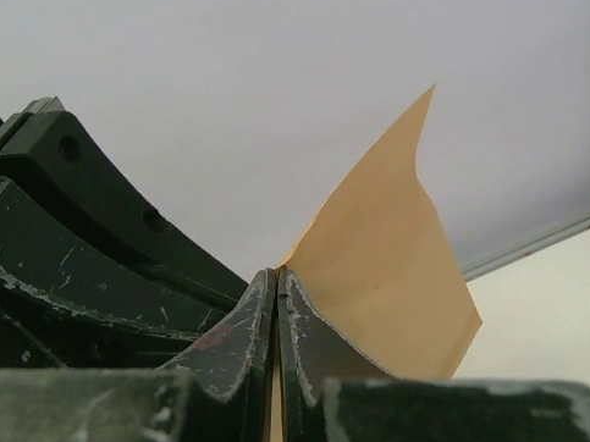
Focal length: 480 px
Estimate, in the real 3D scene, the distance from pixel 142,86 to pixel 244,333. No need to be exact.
About 48 centimetres.

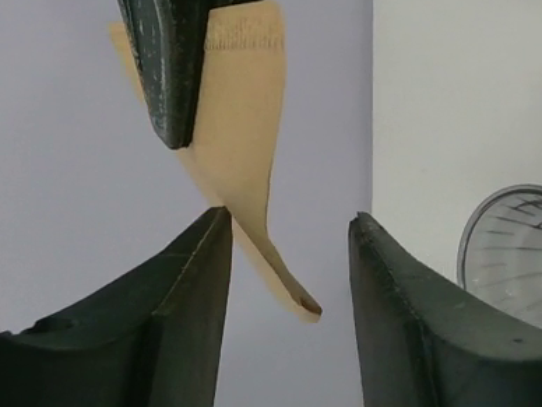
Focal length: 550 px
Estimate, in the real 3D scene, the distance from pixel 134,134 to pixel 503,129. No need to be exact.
About 41 centimetres.

